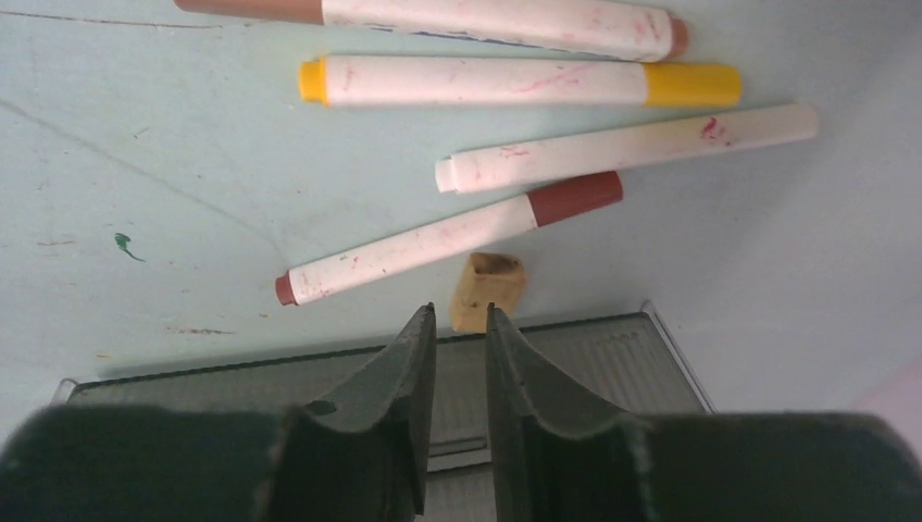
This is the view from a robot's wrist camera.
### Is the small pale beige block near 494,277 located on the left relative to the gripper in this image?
No.

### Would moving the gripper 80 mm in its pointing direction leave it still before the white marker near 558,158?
No.

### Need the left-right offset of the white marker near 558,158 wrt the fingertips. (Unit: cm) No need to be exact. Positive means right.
3

